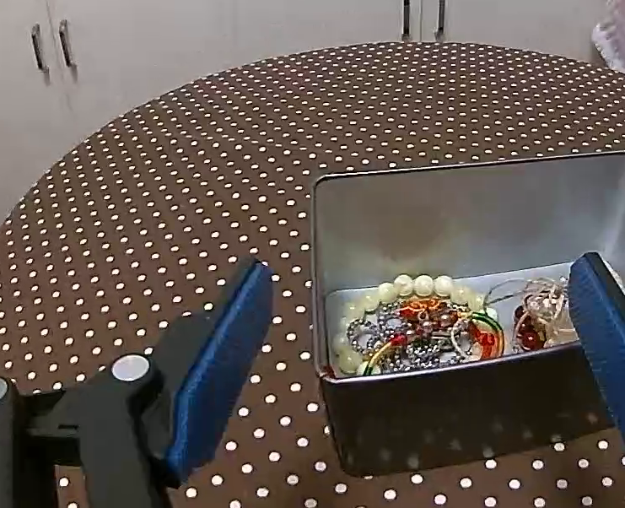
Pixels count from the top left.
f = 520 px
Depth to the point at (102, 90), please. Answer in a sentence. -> It's roughly 972mm from the lens.
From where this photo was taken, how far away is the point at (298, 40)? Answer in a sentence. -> The camera is 922mm from the point at (298, 40).
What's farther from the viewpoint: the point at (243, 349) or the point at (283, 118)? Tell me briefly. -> Looks like the point at (283, 118).
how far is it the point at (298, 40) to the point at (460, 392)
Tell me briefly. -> Roughly 900mm.
